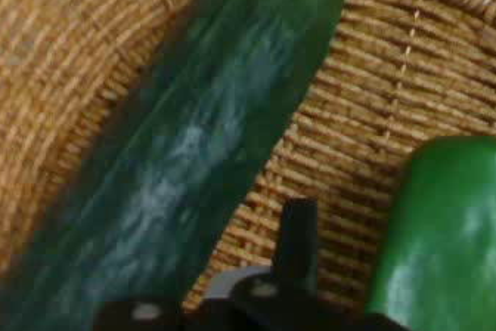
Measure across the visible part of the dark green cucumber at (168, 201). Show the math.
True size ≈ 3.9 cm
Edges: (92, 149), (219, 237)
Apparent size = sqrt((219 - 92)^2 + (237 - 149)^2) = 155 px
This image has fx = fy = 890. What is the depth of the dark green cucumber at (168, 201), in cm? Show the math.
Distance = focal length * true size / apparent size = 890 * 3.9 / 155 = 22.4 cm
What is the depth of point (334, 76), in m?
0.267
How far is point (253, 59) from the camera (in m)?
0.232
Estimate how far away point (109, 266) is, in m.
0.207
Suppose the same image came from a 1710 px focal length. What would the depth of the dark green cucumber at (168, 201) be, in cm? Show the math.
Distance = focal length * true size / apparent size = 1710 * 3.9 / 155 = 43.0 cm
